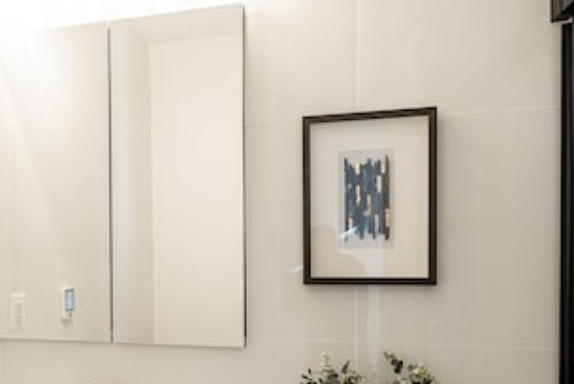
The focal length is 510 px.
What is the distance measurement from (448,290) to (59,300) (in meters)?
1.09

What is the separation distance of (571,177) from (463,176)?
22cm

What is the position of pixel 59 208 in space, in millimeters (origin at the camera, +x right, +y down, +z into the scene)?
(-697, 48, 1458)

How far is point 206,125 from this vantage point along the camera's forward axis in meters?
1.43

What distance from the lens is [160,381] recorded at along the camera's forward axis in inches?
53.6

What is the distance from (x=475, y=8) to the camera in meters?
1.42

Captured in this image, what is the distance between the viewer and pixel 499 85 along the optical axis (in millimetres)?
1391

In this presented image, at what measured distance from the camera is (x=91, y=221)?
4.74 feet

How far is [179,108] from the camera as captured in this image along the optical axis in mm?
1449

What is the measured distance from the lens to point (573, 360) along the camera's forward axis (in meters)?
1.27

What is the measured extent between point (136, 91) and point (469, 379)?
3.87 feet

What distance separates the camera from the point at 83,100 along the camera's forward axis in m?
1.49

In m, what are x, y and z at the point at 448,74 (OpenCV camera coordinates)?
(0.38, -0.27, 1.40)

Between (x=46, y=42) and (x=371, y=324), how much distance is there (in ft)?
4.09

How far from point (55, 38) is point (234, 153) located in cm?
66

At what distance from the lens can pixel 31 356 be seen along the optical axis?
1.40 meters

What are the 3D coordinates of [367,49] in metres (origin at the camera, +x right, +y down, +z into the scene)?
(0.19, -0.35, 1.43)

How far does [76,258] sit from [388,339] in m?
0.92
